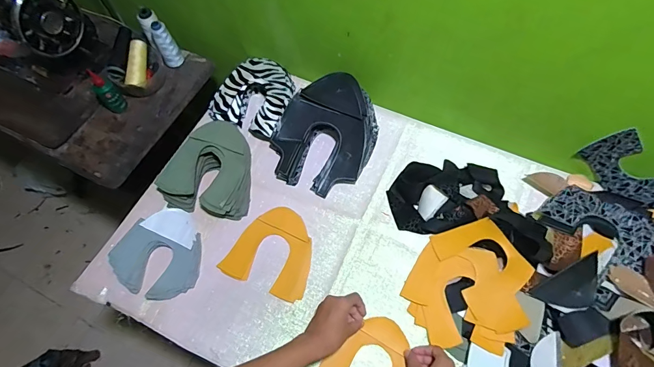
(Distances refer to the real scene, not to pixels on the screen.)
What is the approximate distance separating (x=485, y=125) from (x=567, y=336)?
41.0cm

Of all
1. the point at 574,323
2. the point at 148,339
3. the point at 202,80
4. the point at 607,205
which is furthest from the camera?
the point at 148,339

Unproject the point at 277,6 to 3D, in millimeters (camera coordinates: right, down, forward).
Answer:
(-99, -352, 736)

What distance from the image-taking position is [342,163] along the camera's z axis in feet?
2.42

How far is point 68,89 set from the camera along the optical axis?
900mm

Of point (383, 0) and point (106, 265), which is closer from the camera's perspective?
point (383, 0)

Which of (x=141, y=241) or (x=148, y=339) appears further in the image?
(x=148, y=339)

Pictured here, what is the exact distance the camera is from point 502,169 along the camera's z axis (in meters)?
0.74

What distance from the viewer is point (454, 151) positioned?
30.19 inches

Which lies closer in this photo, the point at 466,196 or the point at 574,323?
the point at 574,323

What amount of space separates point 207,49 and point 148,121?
23.9 centimetres

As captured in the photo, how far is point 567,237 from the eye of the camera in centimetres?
66.0

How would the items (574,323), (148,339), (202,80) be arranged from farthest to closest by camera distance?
(148,339) → (202,80) → (574,323)

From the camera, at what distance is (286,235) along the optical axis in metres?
0.71

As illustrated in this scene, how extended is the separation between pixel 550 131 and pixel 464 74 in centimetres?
20.0

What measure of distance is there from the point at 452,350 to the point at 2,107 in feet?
3.76

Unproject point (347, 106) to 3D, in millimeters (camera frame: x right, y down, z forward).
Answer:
(41, -155, 740)

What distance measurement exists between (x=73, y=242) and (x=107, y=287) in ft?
3.53

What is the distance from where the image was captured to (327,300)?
59.0 centimetres

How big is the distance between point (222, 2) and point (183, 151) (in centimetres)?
35.0

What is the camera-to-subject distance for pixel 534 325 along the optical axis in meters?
0.59

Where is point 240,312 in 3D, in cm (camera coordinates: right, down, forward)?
(-15.4, 22.8, 65.4)

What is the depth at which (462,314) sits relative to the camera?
2.054 feet
